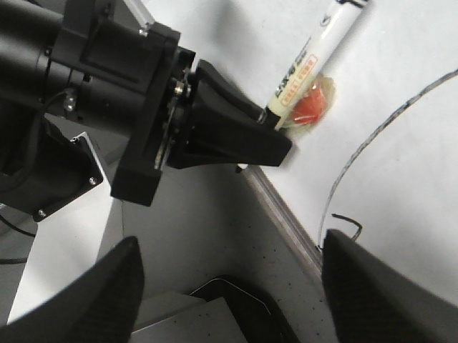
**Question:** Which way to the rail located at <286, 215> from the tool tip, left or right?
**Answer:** right

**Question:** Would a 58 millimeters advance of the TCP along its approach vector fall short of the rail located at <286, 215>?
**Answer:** yes

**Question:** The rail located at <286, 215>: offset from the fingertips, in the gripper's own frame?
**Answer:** 41 millimeters to the right, 53 millimeters down and 124 millimeters forward

